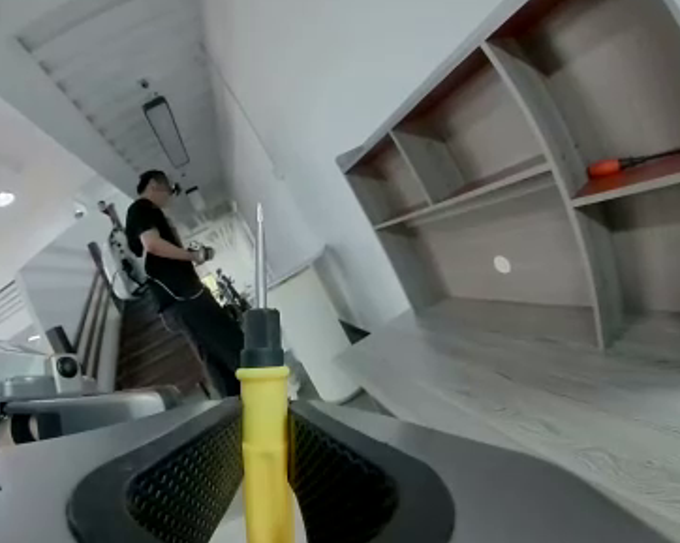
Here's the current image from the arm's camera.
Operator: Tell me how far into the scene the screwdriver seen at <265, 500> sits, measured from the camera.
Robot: Looks like 9.4 centimeters.
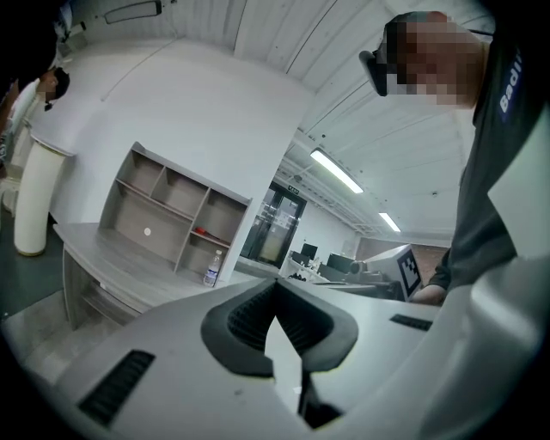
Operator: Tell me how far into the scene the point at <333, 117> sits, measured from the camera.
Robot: Looks like 139.8 centimeters.
